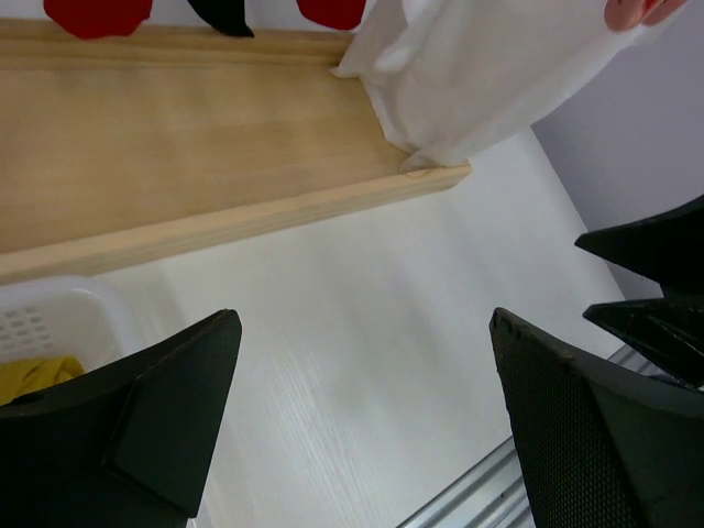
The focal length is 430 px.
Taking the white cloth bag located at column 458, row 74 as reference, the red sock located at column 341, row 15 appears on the left side in the photo.
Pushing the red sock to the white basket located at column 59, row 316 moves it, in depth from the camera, closer
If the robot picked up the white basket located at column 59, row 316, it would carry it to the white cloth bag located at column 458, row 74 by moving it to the right in the frame.
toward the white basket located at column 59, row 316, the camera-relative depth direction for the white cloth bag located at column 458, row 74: closer
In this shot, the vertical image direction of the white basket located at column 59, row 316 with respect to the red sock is down.
